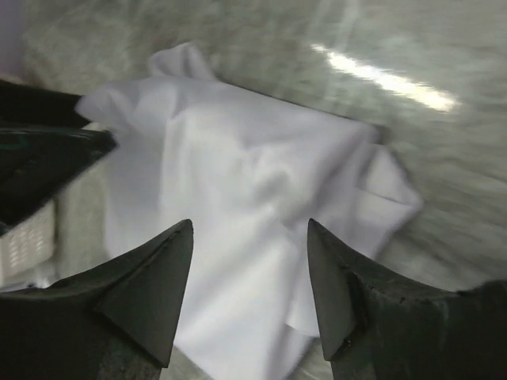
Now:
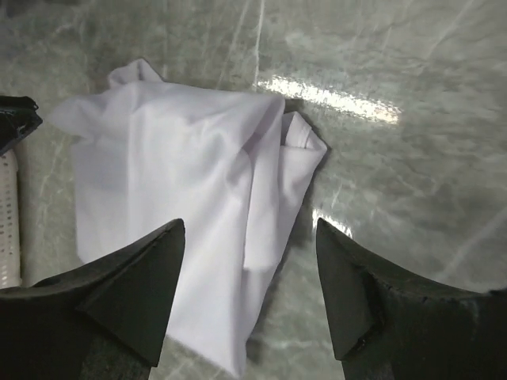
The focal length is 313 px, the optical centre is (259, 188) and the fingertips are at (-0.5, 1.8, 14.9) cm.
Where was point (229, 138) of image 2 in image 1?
[297, 180]
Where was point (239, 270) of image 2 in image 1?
[280, 323]
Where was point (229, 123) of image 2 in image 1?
[299, 159]
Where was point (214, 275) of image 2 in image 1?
[252, 320]
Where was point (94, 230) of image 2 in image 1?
[123, 234]
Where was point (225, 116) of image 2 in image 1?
[293, 148]
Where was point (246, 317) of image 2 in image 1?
[281, 368]
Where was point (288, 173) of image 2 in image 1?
[363, 226]
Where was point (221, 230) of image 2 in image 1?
[266, 276]
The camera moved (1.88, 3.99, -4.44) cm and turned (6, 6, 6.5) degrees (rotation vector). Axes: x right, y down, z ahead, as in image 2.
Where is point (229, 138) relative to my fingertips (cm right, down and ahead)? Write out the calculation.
Match in image 1: (297, 180)
Lens distortion: small
Without the rotation = (297, 180) rotated by (-6, -6, -6.5) degrees = (265, 210)
Disparity in y = 210 - 138 = 72 px
Pixels from centre = 210 - 188 = 22 px
Depth = (focal length · move down - pixels from centre · move ahead) / disparity = (313 · 3.99 - 22 · (-4.44)) / 72 = (1248.87 - (-97.68)) / 72 = 1346.55 / 72 = 18.7 cm
Right of the camera = (x - centre x) · depth / focal length = (229 - 259) · 18.7 / 313 = -1.8 cm
Down from the camera = (y - centre y) · depth / focal length = (138 - 188) · 18.7 / 313 = -3.0 cm
From the fingertips = (right, down, depth) - fingertips = (-1.8, -3.0, 18.7) - (-0.5, 1.8, 14.9) = (-1.3, -4.8, 3.8) cm
Is that point where the fingertips would close? no
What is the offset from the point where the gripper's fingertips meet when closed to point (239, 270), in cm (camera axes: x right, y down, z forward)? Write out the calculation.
Match in image 1: (280, 323)
Lens distortion: small
Without the rotation = (280, 323) rotated by (-6, -6, -6.5) degrees = (265, 362)
Disparity in y = 362 - 270 = 92 px
Pixels from centre = 362 - 188 = 174 px
Depth = (focal length · move down - pixels from centre · move ahead) / disparity = (313 · 3.99 - 174 · (-4.44)) / 92 = (1248.87 - (-772.56)) / 92 = 2021.43 / 92 = 22.0 cm
Right of the camera = (x - centre x) · depth / focal length = (239 - 259) · 22.0 / 313 = -1.4 cm
Down from the camera = (y - centre y) · depth / focal length = (270 - 188) · 22.0 / 313 = 5.8 cm
From the fingertips = (right, down, depth) - fingertips = (-1.4, 5.8, 22.0) - (-0.5, 1.8, 14.9) = (-0.9, 4.0, 7.1) cm
Is that point where the fingertips would close? no
